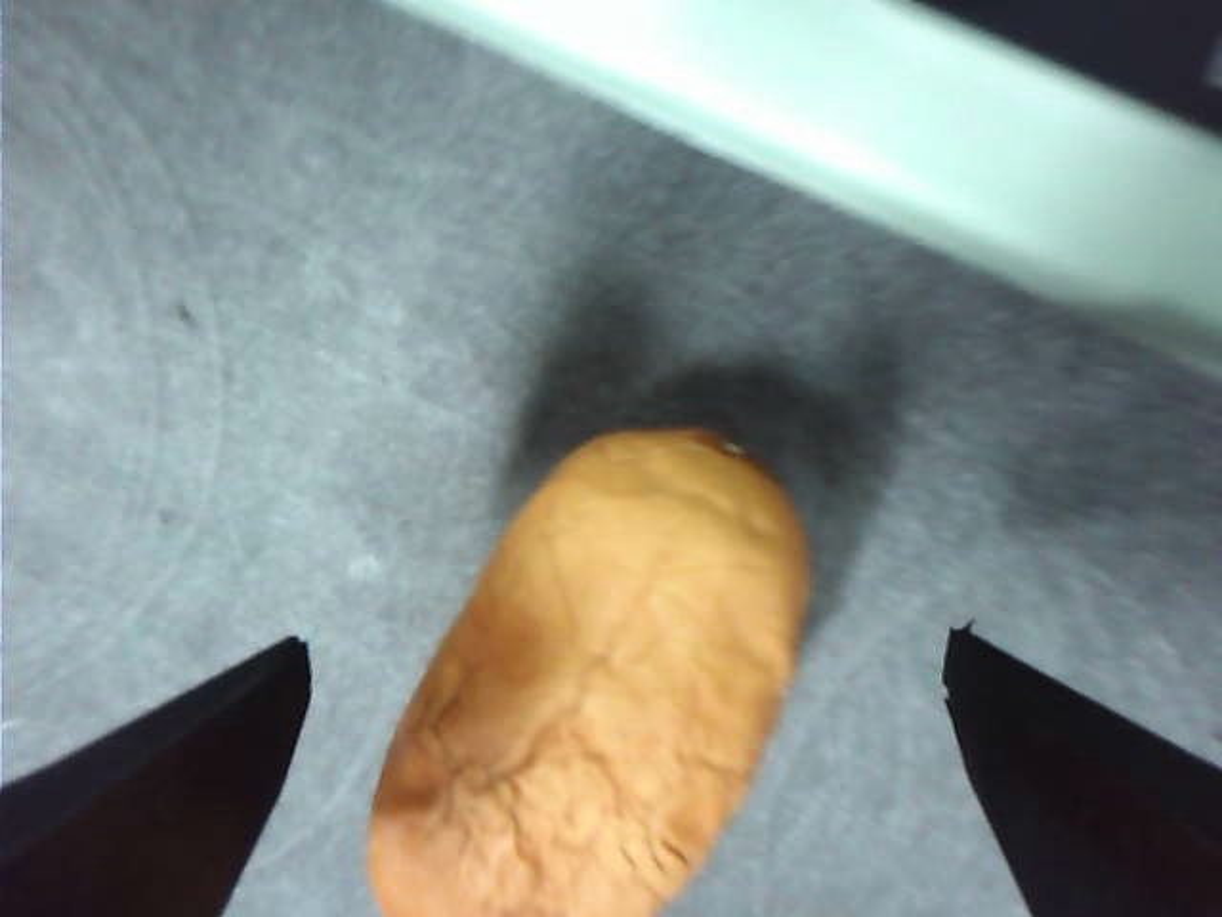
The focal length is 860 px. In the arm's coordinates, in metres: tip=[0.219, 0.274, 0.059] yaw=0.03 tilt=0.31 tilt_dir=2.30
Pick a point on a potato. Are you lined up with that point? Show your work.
Potato: at (600, 679)
Going straight down, the gripper lands at: (633, 662)
Offset right in the picture ≈ -0.002 m
Offset up in the picture ≈ 0.001 m
Picture right, in the arm's axes = (cos(yaw), sin(yaw)) = (cos(0.03), sin(0.03)) = (1.000, 0.030)
Picture up, in the arm's axes = (-sin(yaw), cos(yaw)) = (-0.030, 1.000)
Move = offset right × picture right + offset up × picture up = -0.002 × (1.000, 0.030) + 0.001 × (-0.030, 1.000) = (-0.002, 0.001) m
Goal = tip + move = (0.219, 0.274) + (-0.002, 0.001) = (0.217, 0.275) m
Distance to move = √((-0.002)² + 0.001²) = 0.002 m
Lined up (within 0.02 m)? 0.002 < 0.02, so yes
